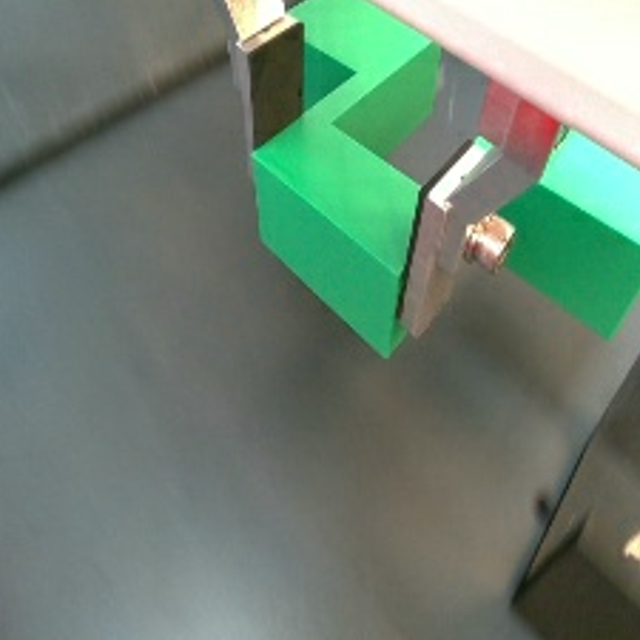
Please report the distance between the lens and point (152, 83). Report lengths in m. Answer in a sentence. It's roughly 0.272 meters from the lens.
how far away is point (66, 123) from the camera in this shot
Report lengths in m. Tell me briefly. Roughly 0.246 meters.
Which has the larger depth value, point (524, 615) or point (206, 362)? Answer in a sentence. Point (206, 362), it's more distant.
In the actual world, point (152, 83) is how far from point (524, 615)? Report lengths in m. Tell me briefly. Best guess: 0.279 meters.
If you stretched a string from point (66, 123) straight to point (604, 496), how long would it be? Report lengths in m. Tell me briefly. Just about 0.287 meters.
